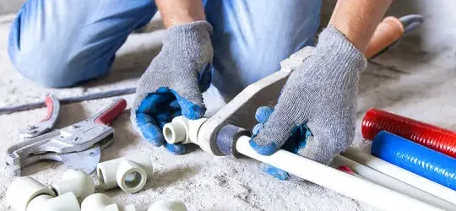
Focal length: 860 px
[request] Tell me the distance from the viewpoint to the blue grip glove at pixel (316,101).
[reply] 1117 millimetres.
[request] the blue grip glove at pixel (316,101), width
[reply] 101 millimetres.
